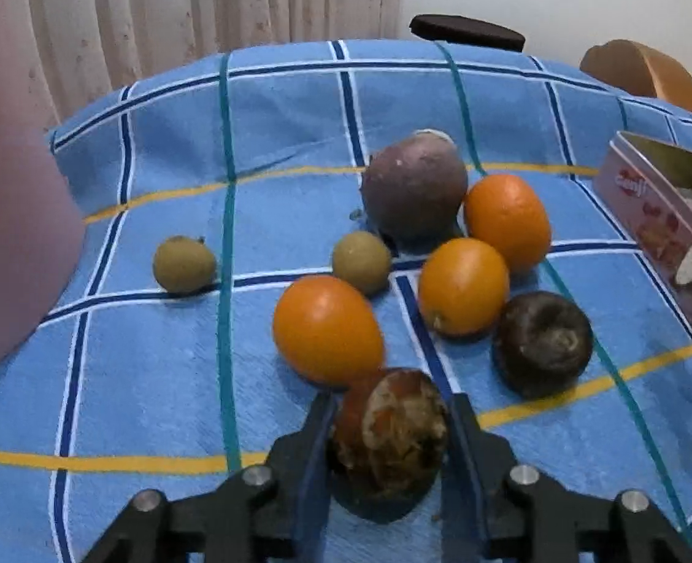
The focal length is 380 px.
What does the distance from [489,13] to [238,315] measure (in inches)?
98.49

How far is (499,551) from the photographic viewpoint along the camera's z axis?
5.7 cm

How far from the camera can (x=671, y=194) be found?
0.154 meters

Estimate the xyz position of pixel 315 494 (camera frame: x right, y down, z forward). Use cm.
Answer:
(-0.9, 5.1, 8.1)

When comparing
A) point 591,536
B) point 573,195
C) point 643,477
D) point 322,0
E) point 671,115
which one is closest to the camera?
point 591,536

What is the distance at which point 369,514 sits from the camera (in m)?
0.099

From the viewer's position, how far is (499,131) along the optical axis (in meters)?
0.230

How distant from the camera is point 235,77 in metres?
0.212

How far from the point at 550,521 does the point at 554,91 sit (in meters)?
0.288

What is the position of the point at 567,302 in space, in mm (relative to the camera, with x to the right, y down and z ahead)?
(83, 7, 124)

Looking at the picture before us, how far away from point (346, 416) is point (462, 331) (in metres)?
0.061

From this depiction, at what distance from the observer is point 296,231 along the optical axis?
185 mm

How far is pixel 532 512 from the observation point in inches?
2.28

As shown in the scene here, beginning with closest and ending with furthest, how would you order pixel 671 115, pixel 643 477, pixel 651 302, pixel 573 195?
1. pixel 643 477
2. pixel 651 302
3. pixel 573 195
4. pixel 671 115

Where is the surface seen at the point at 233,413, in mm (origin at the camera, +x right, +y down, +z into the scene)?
(-40, 45, 122)

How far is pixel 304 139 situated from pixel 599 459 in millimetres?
227

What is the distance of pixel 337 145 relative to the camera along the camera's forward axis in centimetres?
22.3

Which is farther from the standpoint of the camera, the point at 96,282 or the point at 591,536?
the point at 96,282

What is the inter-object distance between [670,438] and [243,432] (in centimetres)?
17.3

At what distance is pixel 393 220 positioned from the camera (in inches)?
6.38

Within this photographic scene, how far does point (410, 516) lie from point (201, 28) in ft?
3.898

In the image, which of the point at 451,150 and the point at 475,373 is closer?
the point at 475,373

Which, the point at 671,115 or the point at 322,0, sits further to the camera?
the point at 322,0
